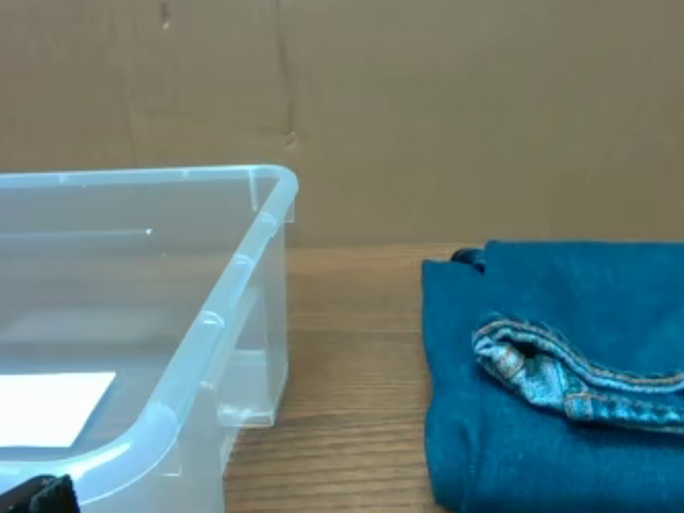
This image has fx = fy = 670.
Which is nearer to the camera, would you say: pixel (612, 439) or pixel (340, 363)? pixel (612, 439)
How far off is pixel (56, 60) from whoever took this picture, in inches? 24.2 inches
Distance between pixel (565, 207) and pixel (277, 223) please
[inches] 14.1 inches
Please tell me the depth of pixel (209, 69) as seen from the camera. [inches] 23.9 inches
